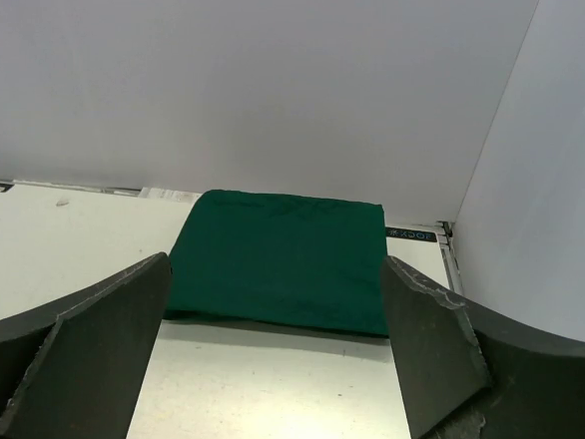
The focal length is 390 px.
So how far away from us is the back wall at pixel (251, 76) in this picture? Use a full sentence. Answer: In this image, the depth of the back wall at pixel (251, 76) is roughly 74.6 cm.
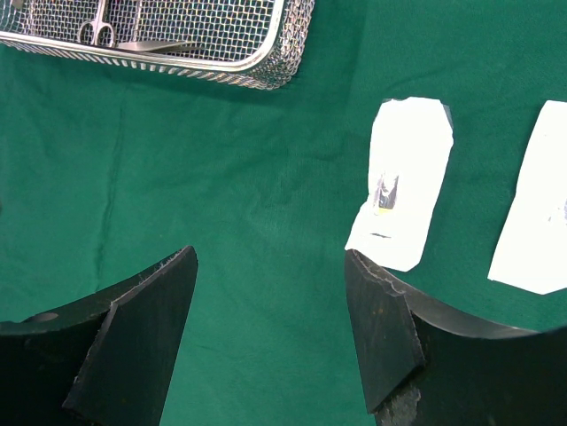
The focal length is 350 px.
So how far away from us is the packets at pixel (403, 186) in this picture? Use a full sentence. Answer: In this image, the depth of the packets at pixel (403, 186) is roughly 23.6 cm.
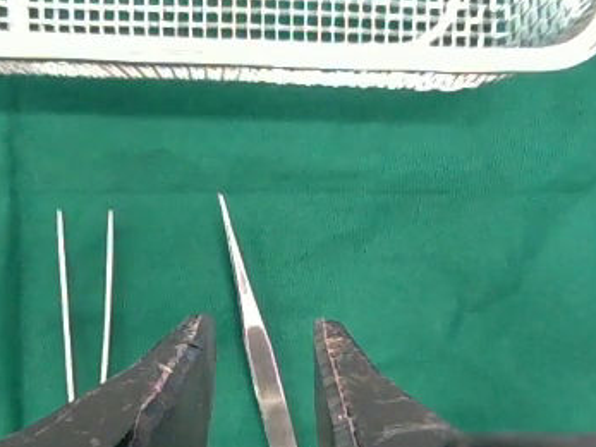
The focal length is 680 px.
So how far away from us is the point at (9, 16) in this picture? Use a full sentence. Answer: In this image, the depth of the point at (9, 16) is roughly 23.1 cm.
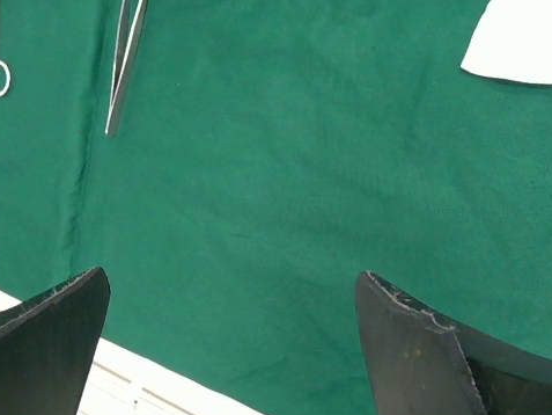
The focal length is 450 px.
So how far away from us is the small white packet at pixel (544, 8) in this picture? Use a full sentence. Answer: In this image, the depth of the small white packet at pixel (544, 8) is roughly 22.9 cm.
